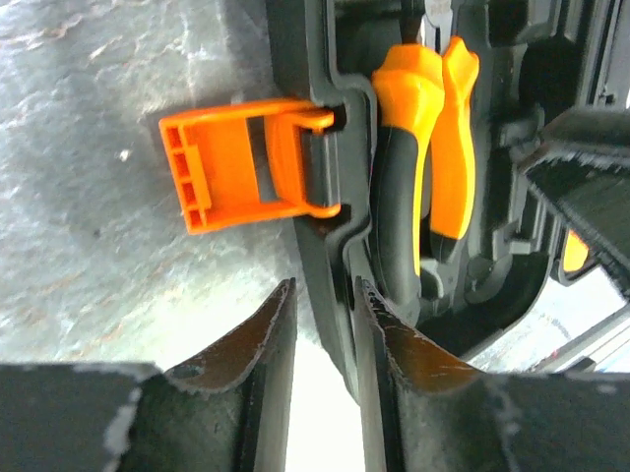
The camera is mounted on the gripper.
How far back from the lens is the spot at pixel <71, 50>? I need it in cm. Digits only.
10.9
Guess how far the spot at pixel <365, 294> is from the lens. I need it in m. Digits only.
0.124
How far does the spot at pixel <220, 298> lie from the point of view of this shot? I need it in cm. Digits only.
16.1
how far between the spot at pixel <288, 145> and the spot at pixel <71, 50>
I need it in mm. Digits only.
60
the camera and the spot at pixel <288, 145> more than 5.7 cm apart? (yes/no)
Yes.
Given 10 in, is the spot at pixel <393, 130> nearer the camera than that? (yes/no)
Yes.
